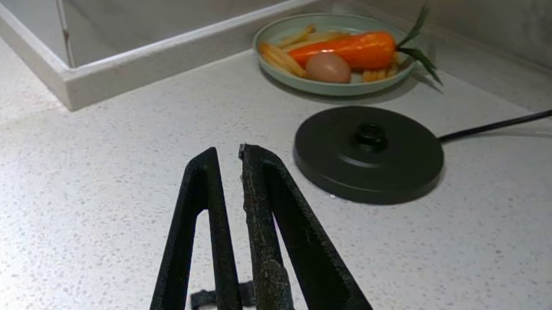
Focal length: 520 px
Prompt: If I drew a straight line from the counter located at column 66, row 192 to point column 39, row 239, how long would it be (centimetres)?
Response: 6.3cm

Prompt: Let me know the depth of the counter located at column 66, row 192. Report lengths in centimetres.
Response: 46.6cm

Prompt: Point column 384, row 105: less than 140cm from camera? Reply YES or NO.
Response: YES

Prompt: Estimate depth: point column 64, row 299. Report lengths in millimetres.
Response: 371mm

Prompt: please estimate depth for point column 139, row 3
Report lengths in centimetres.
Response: 58.9cm

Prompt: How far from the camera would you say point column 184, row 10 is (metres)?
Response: 0.635m

